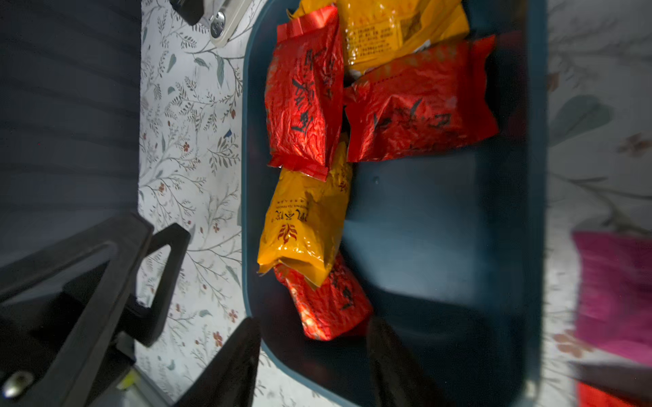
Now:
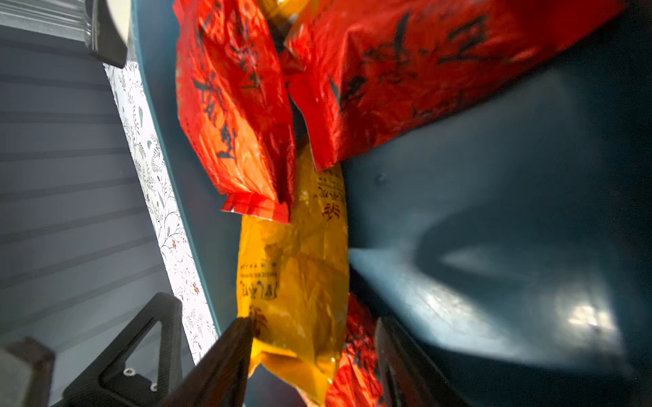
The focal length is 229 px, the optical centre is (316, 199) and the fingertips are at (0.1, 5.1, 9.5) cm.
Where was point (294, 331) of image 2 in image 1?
[314, 243]
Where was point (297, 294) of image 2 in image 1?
[319, 223]
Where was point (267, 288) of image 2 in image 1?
[302, 214]
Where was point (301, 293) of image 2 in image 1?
[321, 224]
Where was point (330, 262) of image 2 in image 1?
[334, 216]
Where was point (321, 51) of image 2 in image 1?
[374, 98]
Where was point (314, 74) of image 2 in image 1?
[365, 107]
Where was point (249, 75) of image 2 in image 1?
[326, 89]
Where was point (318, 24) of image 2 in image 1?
[377, 85]
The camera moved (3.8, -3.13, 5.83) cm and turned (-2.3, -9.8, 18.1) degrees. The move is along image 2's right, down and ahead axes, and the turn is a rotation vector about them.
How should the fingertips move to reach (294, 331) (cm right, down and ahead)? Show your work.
In image 1: (314, 243)
Lens distortion: small
Corrected for the turn = (314, 243) rotated by (2.3, 9.8, -18.1) degrees = (365, 227)
Disparity in y = 227 - 331 = -104 px
Pixels from centre = 227 - 199 = 28 px
Depth = (focal length · move down - pixels from centre · move ahead) / disparity = (229 · (-3.13) - 28 · 5.83) / (-104) = (-716.77 - 163.24) / (-104) = -880.01 / (-104) = 8.5 cm
Right of the camera ≈ -0.8 cm
Down from the camera ≈ 4.5 cm
Offset = (right, down, depth) - fingertips = (-0.8, 4.5, 8.5) - (0.1, 5.1, 9.5) = (-0.9, -0.6, -1.0) cm
Is that point where the fingertips would close? yes
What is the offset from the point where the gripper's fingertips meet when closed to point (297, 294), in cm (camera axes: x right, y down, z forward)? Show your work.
In image 1: (319, 223)
Lens distortion: small
Corrected for the turn = (319, 223) rotated by (2.3, 9.8, -18.1) degrees = (364, 206)
Disparity in y = 206 - 294 = -88 px
Pixels from centre = 206 - 199 = 7 px
Depth = (focal length · move down - pixels from centre · move ahead) / disparity = (229 · (-3.13) - 7 · 5.83) / (-88) = (-716.77 - 40.81) / (-88) = -757.58 / (-88) = 8.6 cm
Right of the camera ≈ -0.7 cm
Down from the camera ≈ 3.3 cm
Offset = (right, down, depth) - fingertips = (-0.7, 3.3, 8.6) - (0.1, 5.1, 9.5) = (-0.8, -1.8, -0.9) cm
Is that point where the fingertips would close? no
